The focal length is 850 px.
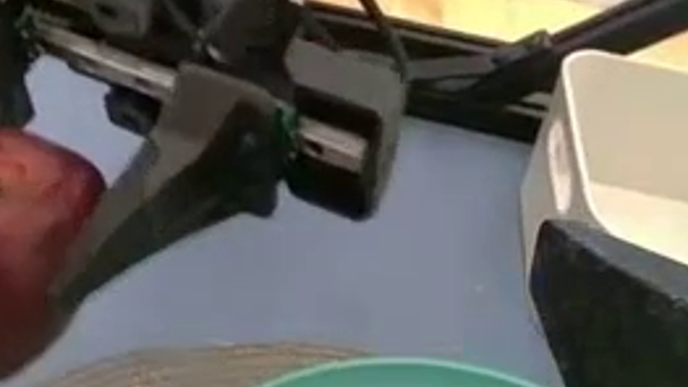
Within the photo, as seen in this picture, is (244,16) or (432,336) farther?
(432,336)

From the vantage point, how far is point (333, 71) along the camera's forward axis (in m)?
0.243

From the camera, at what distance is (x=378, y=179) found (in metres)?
0.261

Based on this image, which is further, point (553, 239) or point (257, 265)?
point (257, 265)

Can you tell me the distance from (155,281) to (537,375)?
6.81 inches

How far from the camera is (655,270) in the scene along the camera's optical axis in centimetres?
9.6

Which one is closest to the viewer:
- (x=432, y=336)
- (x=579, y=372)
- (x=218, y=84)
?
(x=579, y=372)

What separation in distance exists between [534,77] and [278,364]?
235mm

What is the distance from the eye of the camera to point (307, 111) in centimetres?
25.1

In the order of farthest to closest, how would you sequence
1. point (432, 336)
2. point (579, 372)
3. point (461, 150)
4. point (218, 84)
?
1. point (461, 150)
2. point (432, 336)
3. point (218, 84)
4. point (579, 372)

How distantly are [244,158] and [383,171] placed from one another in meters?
0.042

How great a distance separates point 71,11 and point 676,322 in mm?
231

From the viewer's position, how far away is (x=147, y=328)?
36.5 centimetres

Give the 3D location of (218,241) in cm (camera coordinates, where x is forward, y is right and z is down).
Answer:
(41.0, -6.1, 2.3)

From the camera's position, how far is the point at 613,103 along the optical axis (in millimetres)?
470

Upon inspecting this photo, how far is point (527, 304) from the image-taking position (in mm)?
429

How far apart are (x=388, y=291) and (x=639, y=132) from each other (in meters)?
0.168

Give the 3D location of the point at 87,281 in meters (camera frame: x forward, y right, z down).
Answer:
(0.222, -0.069, 0.024)

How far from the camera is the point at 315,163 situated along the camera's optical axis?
26.4 centimetres

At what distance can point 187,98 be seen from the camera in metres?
0.238

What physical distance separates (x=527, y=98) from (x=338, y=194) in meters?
0.280

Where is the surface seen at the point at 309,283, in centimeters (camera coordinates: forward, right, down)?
(40.5, -1.7, 4.2)
